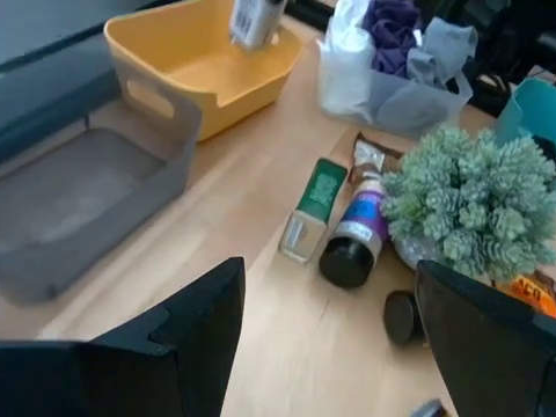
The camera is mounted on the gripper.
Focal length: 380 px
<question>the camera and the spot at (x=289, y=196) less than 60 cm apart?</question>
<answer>yes</answer>
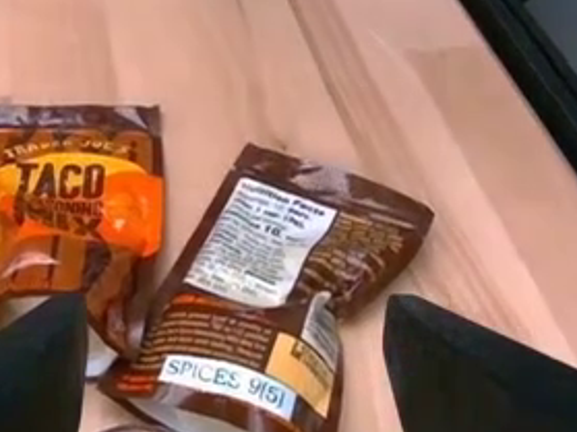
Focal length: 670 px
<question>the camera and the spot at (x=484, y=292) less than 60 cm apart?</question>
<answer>yes</answer>
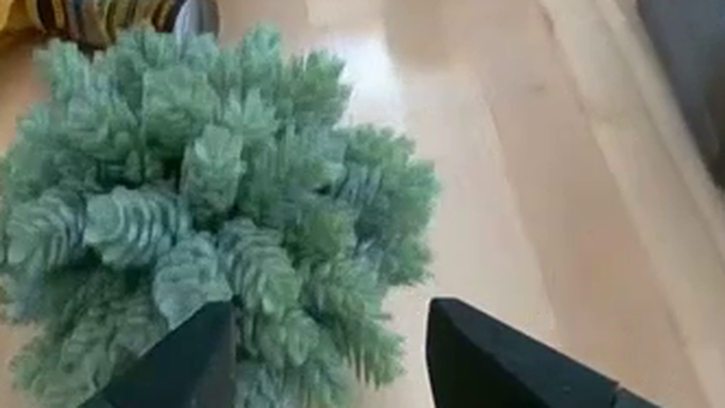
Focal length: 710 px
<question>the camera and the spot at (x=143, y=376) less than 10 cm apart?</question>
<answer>yes</answer>
